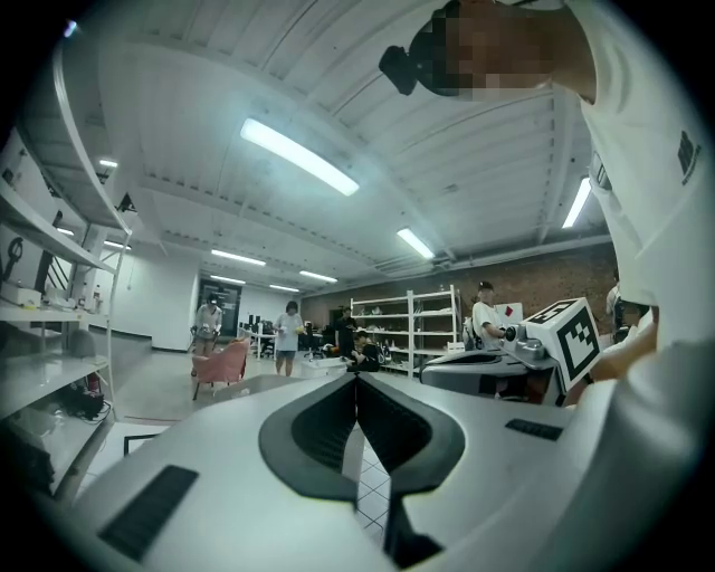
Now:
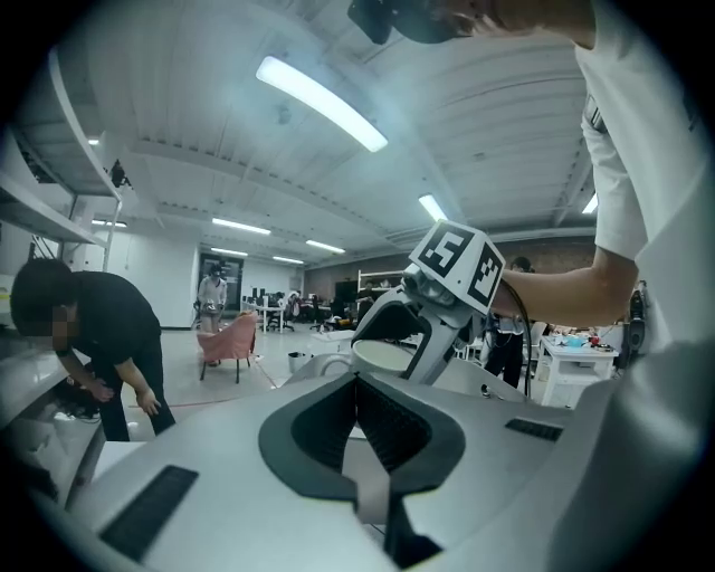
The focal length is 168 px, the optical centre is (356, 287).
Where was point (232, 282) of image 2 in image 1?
[230, 308]
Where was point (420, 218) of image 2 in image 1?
[403, 248]
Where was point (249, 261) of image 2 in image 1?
[247, 289]
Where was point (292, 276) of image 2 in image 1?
[289, 303]
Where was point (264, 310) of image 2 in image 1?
[258, 336]
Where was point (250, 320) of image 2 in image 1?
[242, 346]
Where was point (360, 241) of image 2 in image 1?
[351, 271]
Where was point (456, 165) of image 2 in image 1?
[430, 199]
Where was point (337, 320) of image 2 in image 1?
[329, 347]
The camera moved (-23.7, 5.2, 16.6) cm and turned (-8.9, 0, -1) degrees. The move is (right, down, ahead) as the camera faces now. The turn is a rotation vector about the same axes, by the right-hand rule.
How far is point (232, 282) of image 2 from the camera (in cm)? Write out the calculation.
Match in image 1: (230, 308)
Lens distortion: too large to triangulate
Estimated depth ~ 482.1 cm
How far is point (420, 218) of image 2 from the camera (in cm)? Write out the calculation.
Match in image 1: (403, 248)
Lens distortion: small
Without the rotation = (403, 248) rotated by (8.9, 0, 1) degrees = (406, 220)
Parallax in x = 406 - 420 = -14 px
Pixels from centre = 406 - 356 = 50 px
Depth = (focal length * move right - pixels from centre * move ahead) / parallax = (168 * (-23.7) - 50 * 16.6) / (-14) = (-3981.6 - 830) / (-14) = -4811.6 / (-14) = 343.7 cm
